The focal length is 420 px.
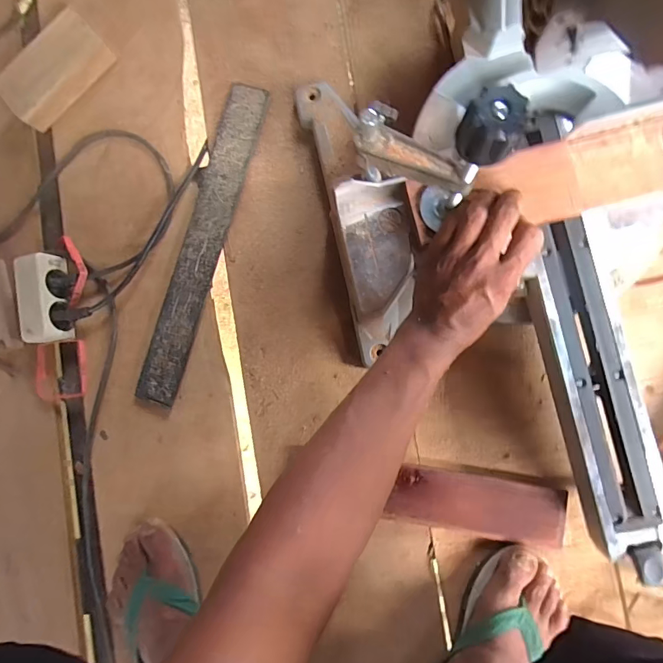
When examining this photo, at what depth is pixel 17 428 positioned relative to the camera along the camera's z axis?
0.56m

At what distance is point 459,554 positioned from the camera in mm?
473

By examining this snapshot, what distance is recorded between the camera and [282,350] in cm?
50.7

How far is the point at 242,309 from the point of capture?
0.51 meters

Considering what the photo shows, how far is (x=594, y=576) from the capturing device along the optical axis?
0.46 meters

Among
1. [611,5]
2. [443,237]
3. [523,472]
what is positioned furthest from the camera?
[523,472]

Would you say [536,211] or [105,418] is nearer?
[536,211]

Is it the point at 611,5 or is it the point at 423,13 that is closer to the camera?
the point at 611,5

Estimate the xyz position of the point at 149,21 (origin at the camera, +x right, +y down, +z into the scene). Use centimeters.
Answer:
(-23.6, -40.0, 53.8)

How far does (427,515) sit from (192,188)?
0.48 metres

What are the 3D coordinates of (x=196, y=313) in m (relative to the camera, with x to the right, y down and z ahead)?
(-0.167, -0.023, 0.517)

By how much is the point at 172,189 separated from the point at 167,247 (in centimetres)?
7.8

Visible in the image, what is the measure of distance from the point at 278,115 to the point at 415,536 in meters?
0.53

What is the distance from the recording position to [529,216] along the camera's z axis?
382 mm

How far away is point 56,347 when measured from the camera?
55.3cm

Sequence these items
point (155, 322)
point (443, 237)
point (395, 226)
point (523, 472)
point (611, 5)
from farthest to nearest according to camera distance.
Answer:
point (155, 322) → point (523, 472) → point (395, 226) → point (443, 237) → point (611, 5)

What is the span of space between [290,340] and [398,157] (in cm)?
25.9

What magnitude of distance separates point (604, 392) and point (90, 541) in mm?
633

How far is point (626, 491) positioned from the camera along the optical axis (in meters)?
0.40

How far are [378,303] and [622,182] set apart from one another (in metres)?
0.25

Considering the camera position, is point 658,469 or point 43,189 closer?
point 658,469

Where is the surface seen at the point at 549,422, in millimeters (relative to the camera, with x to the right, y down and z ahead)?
(246, 103, 469)

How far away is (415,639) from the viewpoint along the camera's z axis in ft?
1.56
